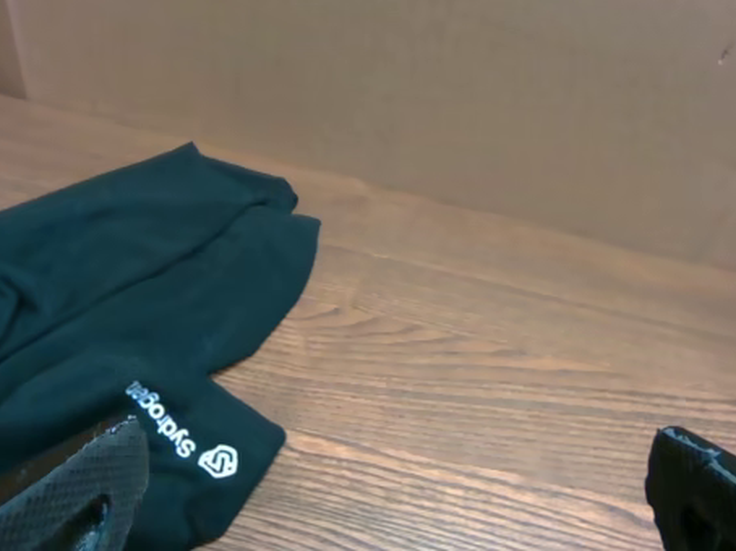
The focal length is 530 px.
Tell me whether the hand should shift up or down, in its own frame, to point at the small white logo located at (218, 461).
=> Down
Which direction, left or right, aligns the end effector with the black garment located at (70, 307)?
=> Left
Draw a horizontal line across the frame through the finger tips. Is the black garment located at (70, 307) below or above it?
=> Above
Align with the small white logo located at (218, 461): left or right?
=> Left
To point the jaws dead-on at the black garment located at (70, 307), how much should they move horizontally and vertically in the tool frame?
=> Left by 202 mm; down by 94 mm
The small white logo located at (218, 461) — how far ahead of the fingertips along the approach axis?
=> 114 mm
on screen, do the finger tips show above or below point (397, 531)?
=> Above
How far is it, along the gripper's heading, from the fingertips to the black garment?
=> 202 mm
